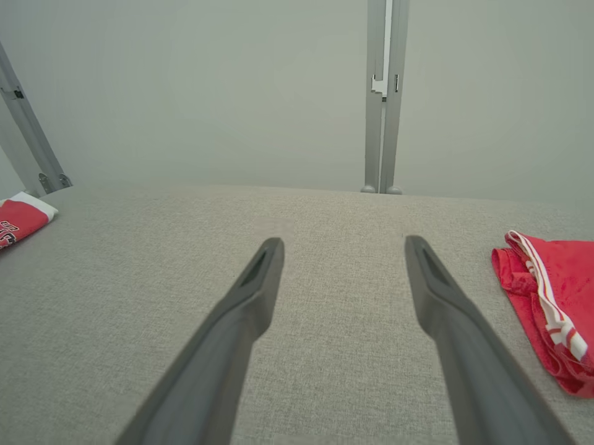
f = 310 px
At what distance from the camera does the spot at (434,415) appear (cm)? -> about 19.5 cm
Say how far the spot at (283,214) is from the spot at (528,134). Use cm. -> about 58.2 cm
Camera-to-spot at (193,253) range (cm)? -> about 37.0 cm
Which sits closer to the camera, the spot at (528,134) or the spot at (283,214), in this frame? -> the spot at (283,214)
